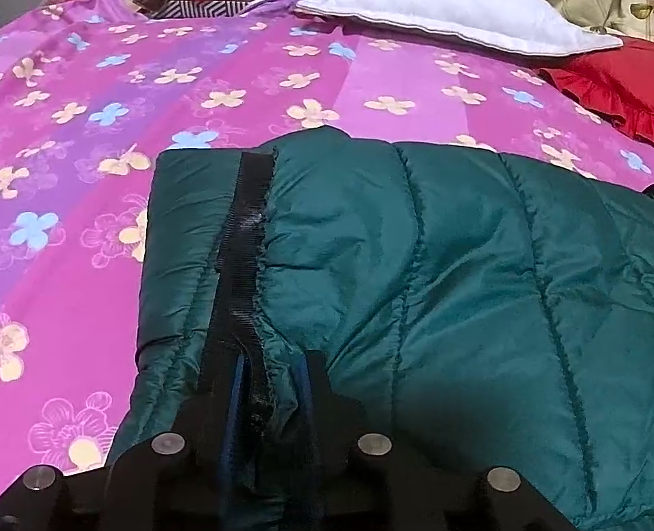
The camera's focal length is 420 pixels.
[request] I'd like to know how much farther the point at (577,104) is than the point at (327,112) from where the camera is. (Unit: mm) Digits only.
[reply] 78
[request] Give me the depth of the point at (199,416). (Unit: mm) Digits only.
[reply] 83
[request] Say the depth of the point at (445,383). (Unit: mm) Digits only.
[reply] 104
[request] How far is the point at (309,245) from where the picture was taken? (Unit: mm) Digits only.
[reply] 118
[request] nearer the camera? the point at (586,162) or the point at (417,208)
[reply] point at (417,208)
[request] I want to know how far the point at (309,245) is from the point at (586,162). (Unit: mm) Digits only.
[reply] 320
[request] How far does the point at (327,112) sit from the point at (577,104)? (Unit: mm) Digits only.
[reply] 314
